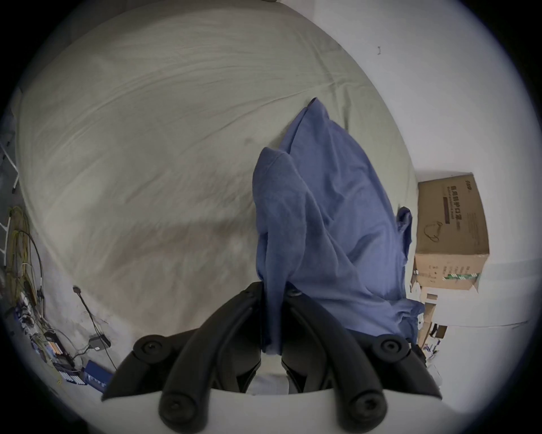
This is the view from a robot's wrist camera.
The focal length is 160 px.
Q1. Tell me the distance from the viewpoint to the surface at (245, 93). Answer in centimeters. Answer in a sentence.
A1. Relative to the camera, the surface at (245, 93) sits at a depth of 16.2 cm.

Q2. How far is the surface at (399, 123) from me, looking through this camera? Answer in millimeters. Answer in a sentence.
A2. Looking through the camera, the surface at (399, 123) is about 650 mm away.

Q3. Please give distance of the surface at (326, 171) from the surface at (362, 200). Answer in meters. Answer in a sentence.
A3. The distance separating the surface at (326, 171) and the surface at (362, 200) is roughly 0.113 m.

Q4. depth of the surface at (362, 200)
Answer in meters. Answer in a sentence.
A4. The surface at (362, 200) is at a depth of 0.275 m.

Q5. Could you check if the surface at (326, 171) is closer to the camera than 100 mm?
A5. No

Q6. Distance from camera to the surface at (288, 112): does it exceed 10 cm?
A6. Yes

